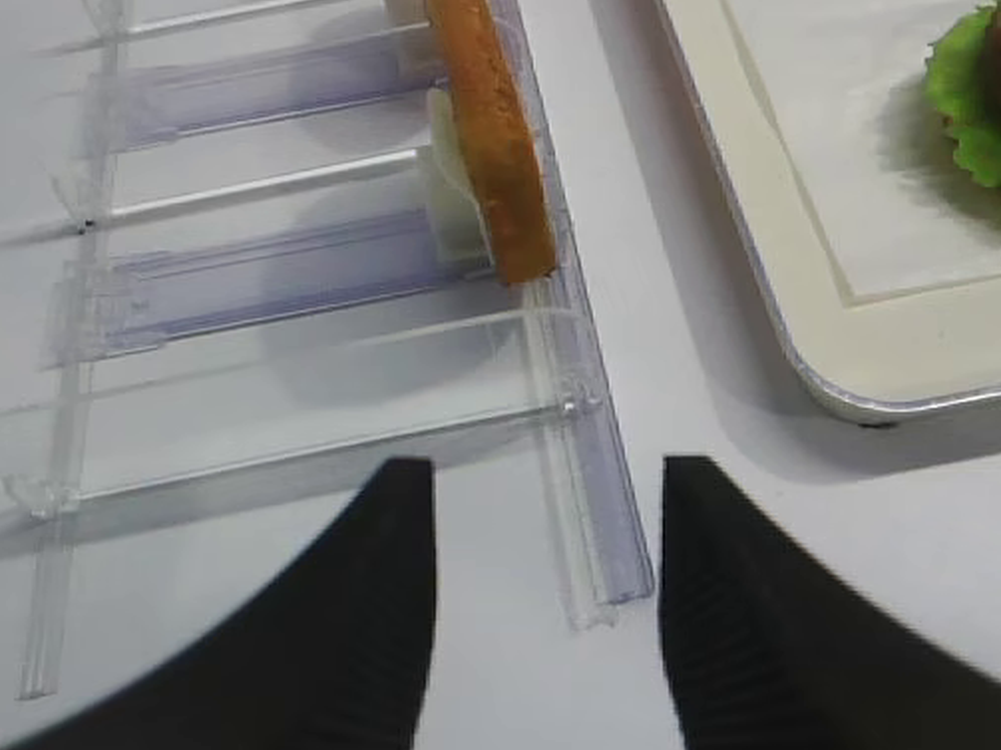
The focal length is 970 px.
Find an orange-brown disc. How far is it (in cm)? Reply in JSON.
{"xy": [494, 130], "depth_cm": 26.3}
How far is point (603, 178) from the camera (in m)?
0.368
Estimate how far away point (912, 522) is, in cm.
28.5
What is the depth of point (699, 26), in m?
0.406
